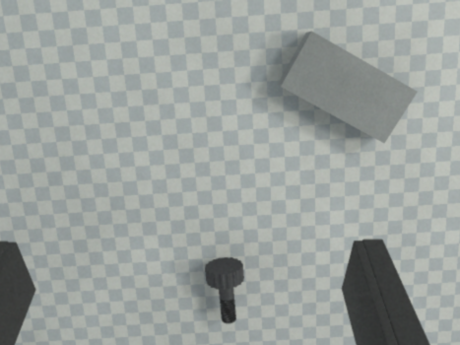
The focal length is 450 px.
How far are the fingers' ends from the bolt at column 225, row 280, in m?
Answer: 0.150 m
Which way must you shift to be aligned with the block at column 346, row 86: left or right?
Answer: right
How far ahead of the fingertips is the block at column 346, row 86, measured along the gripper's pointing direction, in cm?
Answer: 14.1 cm
